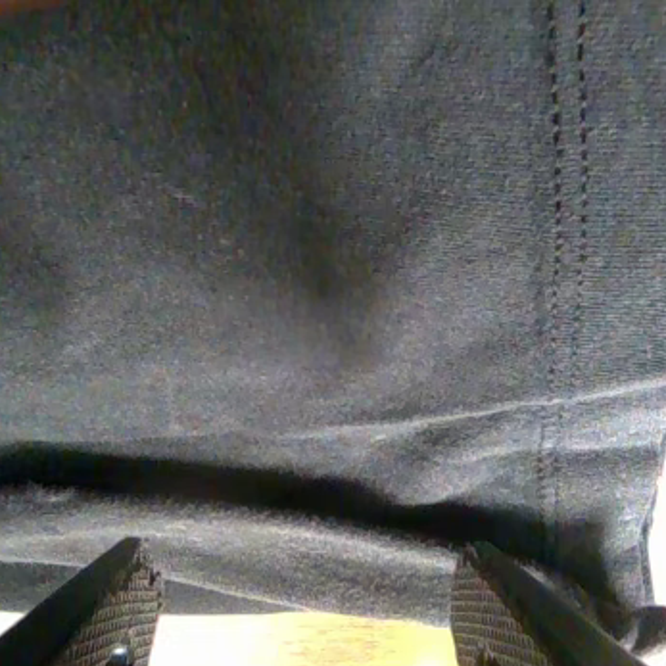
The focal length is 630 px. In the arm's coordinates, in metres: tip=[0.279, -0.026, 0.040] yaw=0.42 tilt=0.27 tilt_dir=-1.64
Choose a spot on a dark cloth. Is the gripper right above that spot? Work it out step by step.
Dark cloth: pixel (252, 281)
Spot straight below the gripper: (327, 407)
Error right in the picture ≈ -0.014 m
Error up in the picture ≈ 0.028 m
Picture right, in the arm's axes = (cos(yaw), sin(yaw)) = (cos(0.42), sin(0.42)) = (0.913, 0.408)
Picture up, in the arm's axes = (-sin(yaw), cos(yaw)) = (-0.408, 0.913)
Move = error right × picture right + error up × picture up = -0.014 × (0.913, 0.408) + 0.028 × (-0.408, 0.913) = (-0.024, 0.020) m
Target = tip + move = (0.279, -0.026) + (-0.024, 0.020) = (0.255, -0.006) m
Distance to move = √((-0.024)² + 0.020²) = 0.031 m
Lined up (within 0.02 m)? 0.031 ≥ 0.02, so no
